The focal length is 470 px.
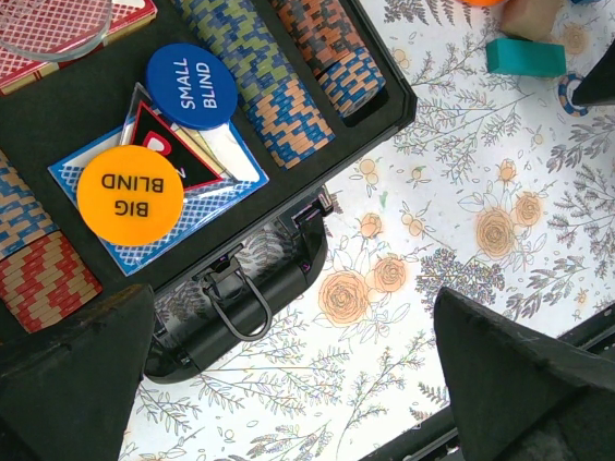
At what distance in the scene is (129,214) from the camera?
0.220 metres

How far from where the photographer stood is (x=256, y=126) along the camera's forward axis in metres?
0.264

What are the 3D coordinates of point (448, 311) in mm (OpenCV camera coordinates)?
(40, 23, 133)

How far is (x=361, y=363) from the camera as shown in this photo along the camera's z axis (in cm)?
34.1

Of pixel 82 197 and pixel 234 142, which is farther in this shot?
pixel 234 142

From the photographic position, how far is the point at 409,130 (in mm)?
368

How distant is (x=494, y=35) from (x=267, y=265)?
281mm

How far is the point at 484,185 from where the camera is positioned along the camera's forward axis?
1.283ft

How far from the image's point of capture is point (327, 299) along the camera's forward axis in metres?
0.335

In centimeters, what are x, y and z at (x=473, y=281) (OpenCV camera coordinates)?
(13.4, 4.2, 38.1)

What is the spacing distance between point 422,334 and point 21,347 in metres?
0.312

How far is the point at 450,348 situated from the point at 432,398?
256 millimetres

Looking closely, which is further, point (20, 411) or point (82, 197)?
point (82, 197)

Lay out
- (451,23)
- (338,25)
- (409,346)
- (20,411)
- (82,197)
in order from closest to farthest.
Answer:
(20,411) < (82,197) < (338,25) < (409,346) < (451,23)

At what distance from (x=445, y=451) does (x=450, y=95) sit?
0.284m

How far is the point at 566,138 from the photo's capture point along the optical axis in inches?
16.84

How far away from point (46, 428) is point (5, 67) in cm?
19.8

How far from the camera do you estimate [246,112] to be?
26.2 cm

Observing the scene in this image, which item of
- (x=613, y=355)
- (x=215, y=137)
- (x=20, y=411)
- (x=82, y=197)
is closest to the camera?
(x=20, y=411)

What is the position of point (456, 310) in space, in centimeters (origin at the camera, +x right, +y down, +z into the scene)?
(4.0, 2.1, 12.7)

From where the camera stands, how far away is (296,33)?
27.7 centimetres

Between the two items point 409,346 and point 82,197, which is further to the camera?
point 409,346

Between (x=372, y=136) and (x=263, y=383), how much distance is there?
0.178m
